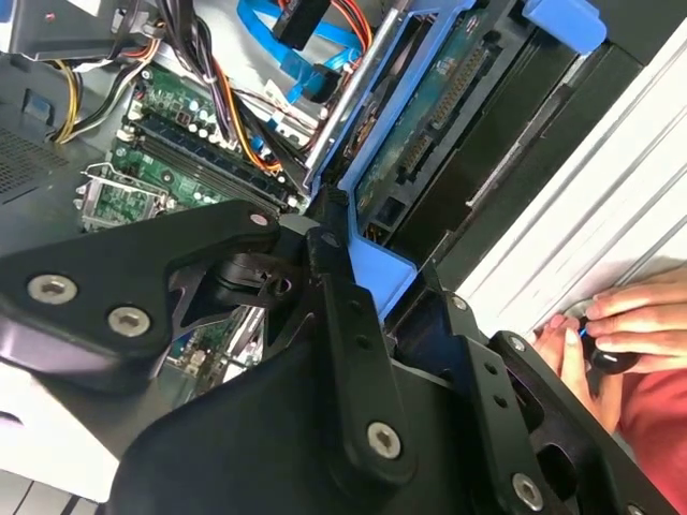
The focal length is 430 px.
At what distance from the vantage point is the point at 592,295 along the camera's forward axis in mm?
436

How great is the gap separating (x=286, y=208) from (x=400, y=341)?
0.260m

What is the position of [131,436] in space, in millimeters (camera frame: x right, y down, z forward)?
(-30, 26, 61)

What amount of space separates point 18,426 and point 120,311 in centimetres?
2.2

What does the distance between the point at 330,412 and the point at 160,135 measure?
328mm

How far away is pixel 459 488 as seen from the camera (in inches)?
2.69

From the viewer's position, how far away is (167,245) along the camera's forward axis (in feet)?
0.277

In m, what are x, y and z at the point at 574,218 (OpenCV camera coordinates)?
(0.220, -0.035, 0.398)

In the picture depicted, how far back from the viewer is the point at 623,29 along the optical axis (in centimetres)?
17.3

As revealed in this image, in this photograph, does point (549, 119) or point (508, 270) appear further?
point (508, 270)

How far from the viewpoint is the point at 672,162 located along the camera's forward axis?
1.213 ft

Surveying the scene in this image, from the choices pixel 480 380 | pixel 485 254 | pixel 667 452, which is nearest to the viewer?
pixel 480 380

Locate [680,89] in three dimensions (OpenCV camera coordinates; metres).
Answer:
(0.276, -0.135, 0.343)

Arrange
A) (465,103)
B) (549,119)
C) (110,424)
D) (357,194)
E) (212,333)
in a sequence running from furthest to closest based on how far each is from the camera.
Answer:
(212,333) > (549,119) > (357,194) > (465,103) > (110,424)

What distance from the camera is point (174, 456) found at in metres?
0.054

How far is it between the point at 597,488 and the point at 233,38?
36.4 centimetres

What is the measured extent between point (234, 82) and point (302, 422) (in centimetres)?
34.4

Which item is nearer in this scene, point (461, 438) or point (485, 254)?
point (461, 438)

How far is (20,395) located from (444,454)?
6.7cm

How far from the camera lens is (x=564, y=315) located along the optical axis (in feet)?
1.442

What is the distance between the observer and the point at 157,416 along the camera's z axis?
66mm

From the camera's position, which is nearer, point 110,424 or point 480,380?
point 110,424

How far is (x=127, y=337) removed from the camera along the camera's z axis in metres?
0.063
